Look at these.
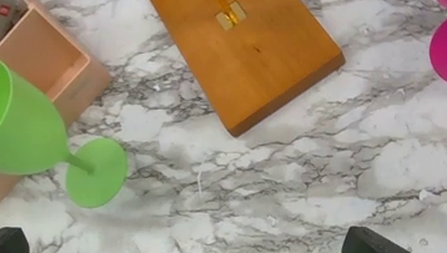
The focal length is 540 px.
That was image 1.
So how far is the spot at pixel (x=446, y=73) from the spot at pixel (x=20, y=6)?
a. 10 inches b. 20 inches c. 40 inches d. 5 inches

b.

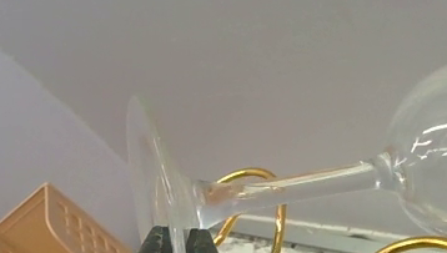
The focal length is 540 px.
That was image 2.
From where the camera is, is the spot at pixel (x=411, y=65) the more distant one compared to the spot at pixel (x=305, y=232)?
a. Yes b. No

b.

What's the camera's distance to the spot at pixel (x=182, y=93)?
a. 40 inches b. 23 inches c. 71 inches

b.

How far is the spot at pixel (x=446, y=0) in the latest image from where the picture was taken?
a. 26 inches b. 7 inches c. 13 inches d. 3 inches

c.

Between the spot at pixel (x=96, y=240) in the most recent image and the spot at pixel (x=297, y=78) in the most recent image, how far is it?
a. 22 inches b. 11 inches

b.

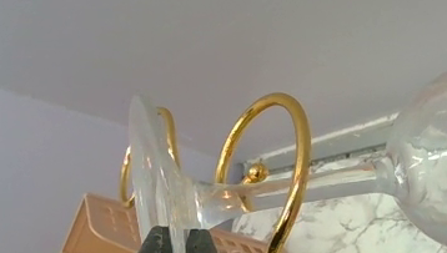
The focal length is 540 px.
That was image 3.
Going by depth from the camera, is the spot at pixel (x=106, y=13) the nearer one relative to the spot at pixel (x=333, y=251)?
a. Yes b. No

a.

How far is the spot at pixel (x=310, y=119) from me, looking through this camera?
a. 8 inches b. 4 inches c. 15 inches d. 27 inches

d.

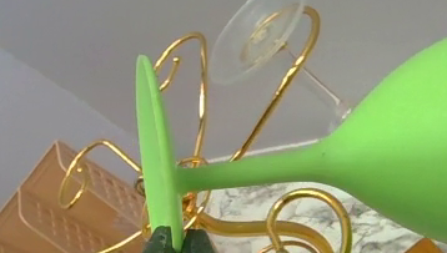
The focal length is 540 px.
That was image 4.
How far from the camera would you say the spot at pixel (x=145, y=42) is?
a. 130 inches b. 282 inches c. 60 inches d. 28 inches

d.

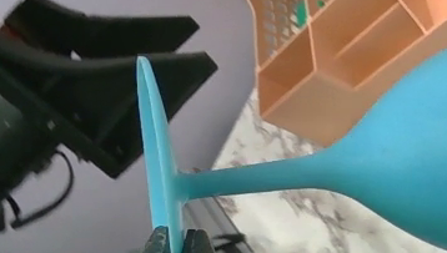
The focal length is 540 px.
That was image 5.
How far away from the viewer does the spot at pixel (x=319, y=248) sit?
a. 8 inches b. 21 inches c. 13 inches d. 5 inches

b.

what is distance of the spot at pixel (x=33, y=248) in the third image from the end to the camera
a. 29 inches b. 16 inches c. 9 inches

a.

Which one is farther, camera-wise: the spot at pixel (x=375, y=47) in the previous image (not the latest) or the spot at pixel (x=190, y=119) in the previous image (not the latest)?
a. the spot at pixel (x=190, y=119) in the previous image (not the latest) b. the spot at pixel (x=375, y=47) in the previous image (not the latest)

a.

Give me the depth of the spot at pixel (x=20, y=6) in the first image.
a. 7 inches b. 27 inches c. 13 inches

b.

